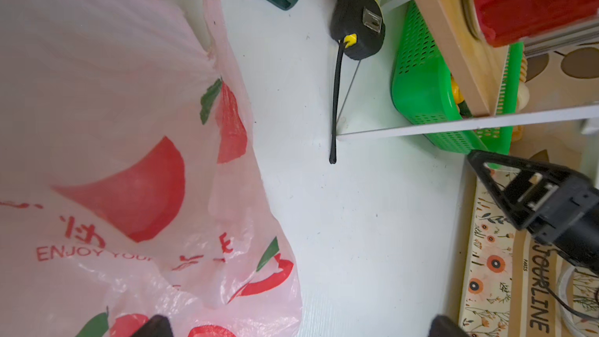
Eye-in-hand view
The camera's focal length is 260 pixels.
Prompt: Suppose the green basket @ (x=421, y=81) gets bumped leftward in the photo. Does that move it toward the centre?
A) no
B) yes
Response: B)

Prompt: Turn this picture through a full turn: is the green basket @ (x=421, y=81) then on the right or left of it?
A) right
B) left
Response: A)

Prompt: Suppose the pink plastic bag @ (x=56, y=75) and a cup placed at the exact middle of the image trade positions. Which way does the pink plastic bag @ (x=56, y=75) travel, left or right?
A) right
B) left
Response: A)

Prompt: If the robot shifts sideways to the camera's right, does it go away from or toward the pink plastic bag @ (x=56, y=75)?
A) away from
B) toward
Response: A)

